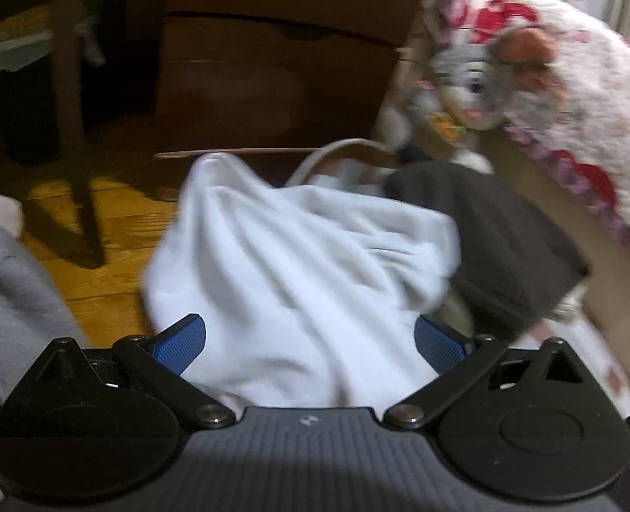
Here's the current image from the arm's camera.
Relative to the camera, is the wooden boards at (95, 223) farther off than the quilted bed at (569, 112)? Answer yes or no. No.
Of the two, the spot at (296, 240) and the spot at (469, 120), which one is farther back? The spot at (469, 120).
For this image, determine the depth of the crumpled white garment at (303, 268). Give it in cm. Roughly is fine. 31 cm.
Can you measure the spot at (565, 62) to the crumpled white garment at (303, 268)? Give it in cm. Roughly is fine. 77 cm.
How far off is the spot at (565, 62) from whoever took this picture? Give it in cm. Roughly is fine. 50 cm.
How far are the wooden boards at (95, 223) and the quilted bed at (569, 112) from each other? Give it in cm. Roughly is fine. 90 cm.
